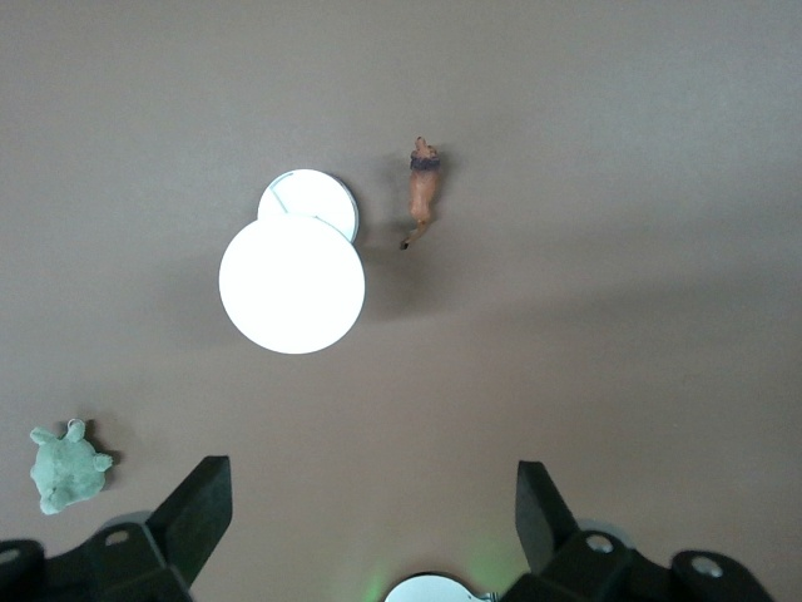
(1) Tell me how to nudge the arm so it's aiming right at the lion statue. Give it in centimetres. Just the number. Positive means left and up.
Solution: [-3.3, 15.4]
